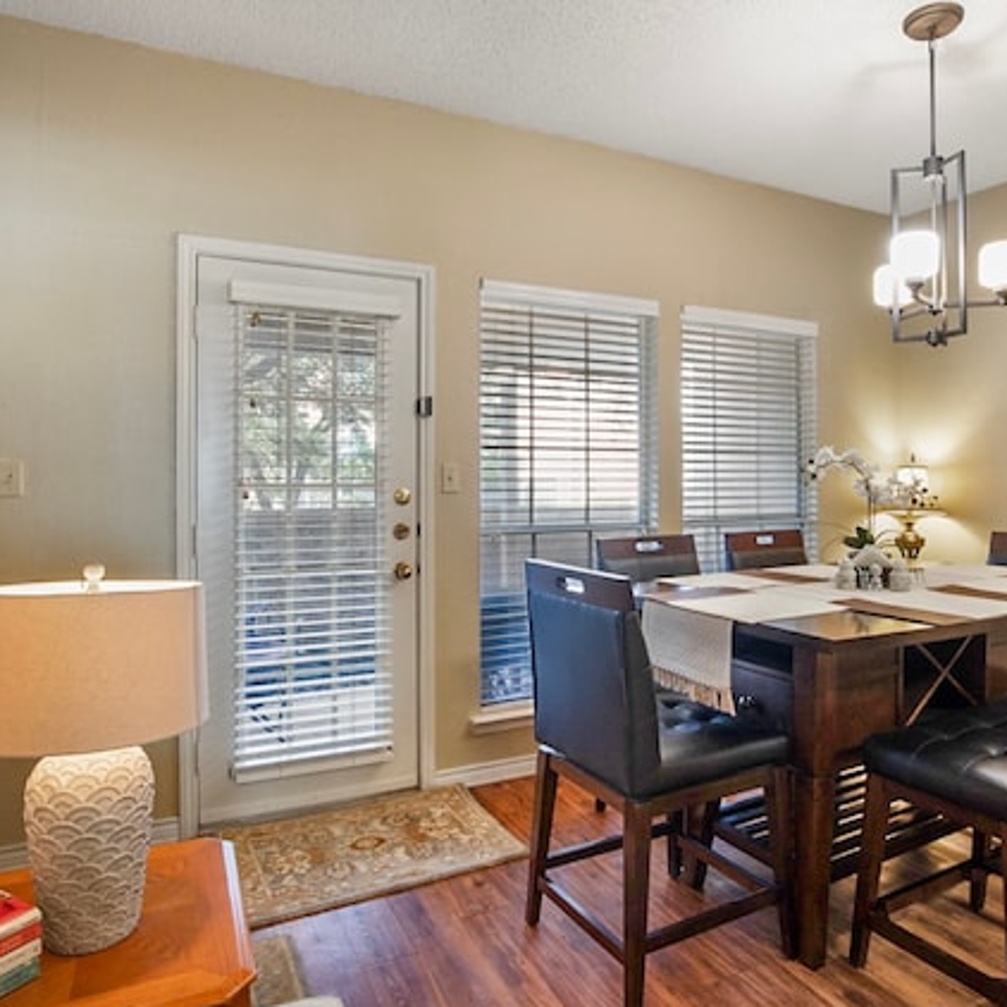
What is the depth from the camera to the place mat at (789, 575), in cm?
280.1
